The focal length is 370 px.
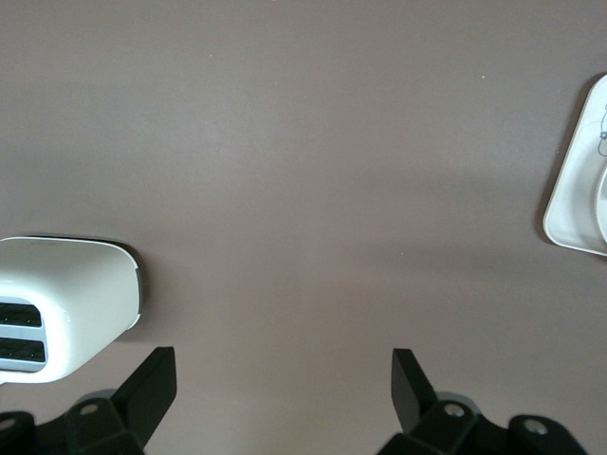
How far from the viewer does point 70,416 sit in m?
0.104

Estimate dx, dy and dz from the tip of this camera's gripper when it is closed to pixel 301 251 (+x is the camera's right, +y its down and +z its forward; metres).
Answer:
(0.003, -0.034, 0.350)

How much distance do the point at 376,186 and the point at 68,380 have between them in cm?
57.2

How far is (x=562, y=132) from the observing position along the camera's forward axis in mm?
458

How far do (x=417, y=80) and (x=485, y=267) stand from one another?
0.868 feet

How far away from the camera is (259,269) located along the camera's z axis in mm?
524

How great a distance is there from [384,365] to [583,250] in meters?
0.310

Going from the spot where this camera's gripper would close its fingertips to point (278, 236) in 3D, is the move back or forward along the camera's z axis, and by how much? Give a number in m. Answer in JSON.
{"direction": "forward", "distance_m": 0.348}

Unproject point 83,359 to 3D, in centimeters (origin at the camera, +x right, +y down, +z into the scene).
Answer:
(-26.0, 15.0, 42.5)

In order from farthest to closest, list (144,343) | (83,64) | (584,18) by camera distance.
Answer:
(144,343) > (83,64) > (584,18)

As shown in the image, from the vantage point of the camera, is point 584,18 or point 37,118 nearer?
point 584,18

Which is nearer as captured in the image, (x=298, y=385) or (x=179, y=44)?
(x=179, y=44)

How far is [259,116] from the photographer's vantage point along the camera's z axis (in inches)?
18.92

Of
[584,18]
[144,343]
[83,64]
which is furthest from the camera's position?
[144,343]

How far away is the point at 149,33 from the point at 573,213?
23.41 inches

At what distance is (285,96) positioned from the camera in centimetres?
47.3

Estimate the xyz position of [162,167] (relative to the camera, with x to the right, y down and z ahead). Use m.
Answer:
(-0.198, -0.088, 0.504)

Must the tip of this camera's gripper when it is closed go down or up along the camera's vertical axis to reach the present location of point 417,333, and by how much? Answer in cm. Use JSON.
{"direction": "down", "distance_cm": 8.4}

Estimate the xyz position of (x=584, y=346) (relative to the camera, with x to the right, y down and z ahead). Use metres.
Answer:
(0.390, 0.161, 0.511)

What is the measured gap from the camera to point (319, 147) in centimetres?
48.3

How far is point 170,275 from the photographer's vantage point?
0.536 metres

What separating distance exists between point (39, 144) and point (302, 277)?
0.412 m

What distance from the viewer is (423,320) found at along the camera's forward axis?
0.522m

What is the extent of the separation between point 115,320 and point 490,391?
21.10 inches

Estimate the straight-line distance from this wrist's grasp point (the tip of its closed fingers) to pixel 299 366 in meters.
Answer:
0.412

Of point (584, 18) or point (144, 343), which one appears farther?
point (144, 343)

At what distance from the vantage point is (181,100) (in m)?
0.483
